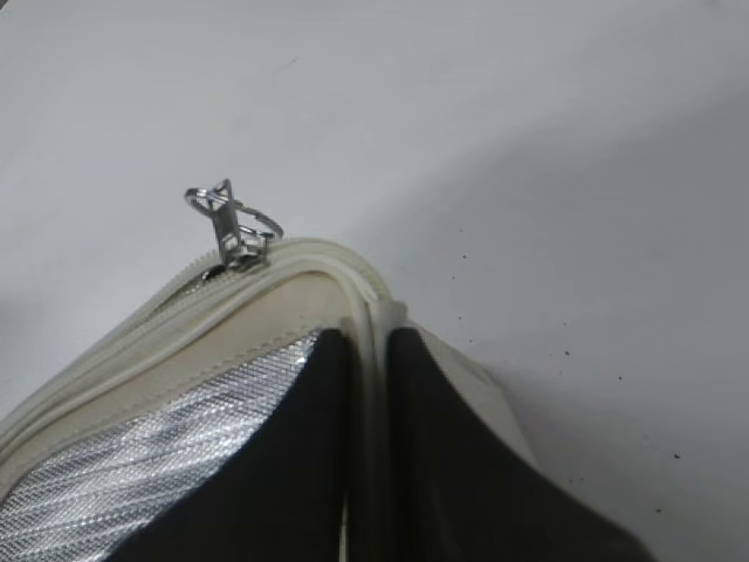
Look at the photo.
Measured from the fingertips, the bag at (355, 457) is 0.02 m away.
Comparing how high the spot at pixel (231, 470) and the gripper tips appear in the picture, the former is lower.
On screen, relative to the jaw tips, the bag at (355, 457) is lower.
